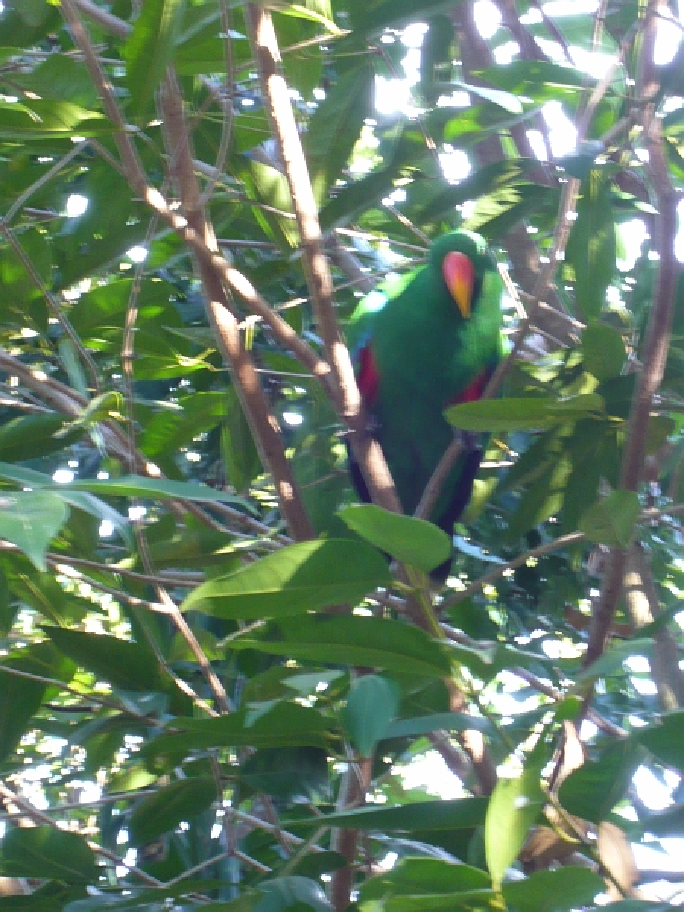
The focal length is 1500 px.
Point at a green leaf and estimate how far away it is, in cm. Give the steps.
Location: (351, 643)
Edge pixels: (233, 639), (446, 654)
Size in pixels = sqrt((446 - 233)^2 + (654 - 639)^2) = 214 px
True size ≈ 16.0 cm
Depth = focal length * true size / size in pixels = 1500 * 16.0 / 214 = 112.1 cm
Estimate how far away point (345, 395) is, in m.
1.377
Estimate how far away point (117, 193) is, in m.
1.531
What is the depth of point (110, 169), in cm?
152.8
